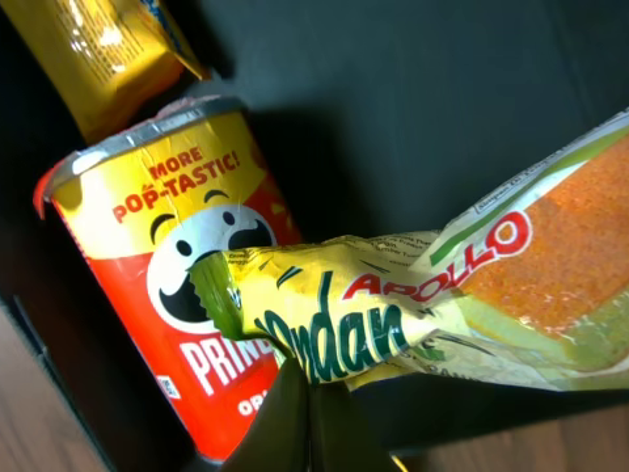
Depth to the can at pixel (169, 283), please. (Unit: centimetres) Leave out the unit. 11.5
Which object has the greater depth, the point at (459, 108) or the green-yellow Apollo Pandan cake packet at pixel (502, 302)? point at (459, 108)
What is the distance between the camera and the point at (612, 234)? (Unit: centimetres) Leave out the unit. 6.7
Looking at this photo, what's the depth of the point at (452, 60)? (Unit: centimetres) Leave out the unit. 14.9
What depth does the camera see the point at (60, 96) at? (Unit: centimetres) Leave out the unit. 15.4
